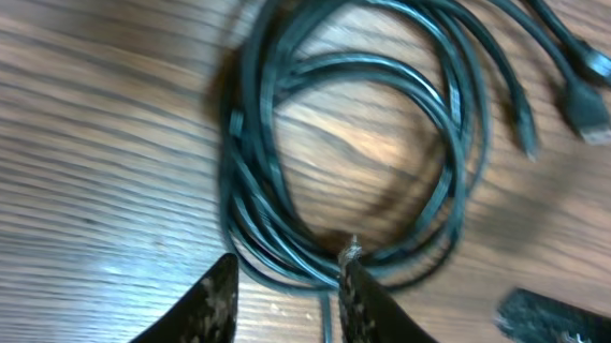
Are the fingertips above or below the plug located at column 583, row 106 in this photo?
below

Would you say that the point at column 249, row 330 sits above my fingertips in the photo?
no

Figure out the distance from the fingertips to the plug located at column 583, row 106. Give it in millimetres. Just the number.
170

